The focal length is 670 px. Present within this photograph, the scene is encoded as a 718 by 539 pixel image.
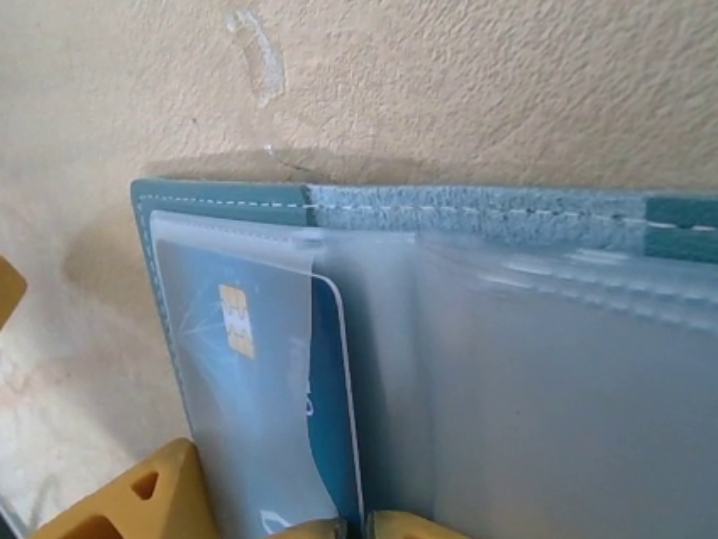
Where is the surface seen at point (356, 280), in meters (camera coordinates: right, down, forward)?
(0.000, 0.001, 0.085)

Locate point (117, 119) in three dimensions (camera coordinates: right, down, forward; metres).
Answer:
(-0.048, -0.030, 0.134)

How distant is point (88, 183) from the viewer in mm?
154

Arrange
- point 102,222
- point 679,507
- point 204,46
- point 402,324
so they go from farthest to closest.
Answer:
point 102,222 > point 204,46 > point 402,324 > point 679,507

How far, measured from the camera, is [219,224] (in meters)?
0.102

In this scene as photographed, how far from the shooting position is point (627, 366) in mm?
61

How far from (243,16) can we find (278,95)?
1.3 cm

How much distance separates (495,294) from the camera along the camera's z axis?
0.229ft

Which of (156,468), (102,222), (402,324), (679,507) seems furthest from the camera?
(102,222)

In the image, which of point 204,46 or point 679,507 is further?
point 204,46

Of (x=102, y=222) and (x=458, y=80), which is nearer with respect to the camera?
(x=458, y=80)

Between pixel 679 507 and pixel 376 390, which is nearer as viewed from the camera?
pixel 679 507

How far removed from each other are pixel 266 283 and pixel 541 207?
0.043m

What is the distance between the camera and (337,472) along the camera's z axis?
9.4 cm

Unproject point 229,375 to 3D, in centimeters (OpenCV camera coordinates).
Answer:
(-2.2, 1.8, 11.1)

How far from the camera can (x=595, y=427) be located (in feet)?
0.214

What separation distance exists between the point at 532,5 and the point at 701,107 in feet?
0.060

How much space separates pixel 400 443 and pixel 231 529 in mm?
60

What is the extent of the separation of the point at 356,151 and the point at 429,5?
0.81 inches

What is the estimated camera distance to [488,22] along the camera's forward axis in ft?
0.217

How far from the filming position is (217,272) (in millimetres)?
104

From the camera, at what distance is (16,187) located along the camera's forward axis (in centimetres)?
19.9
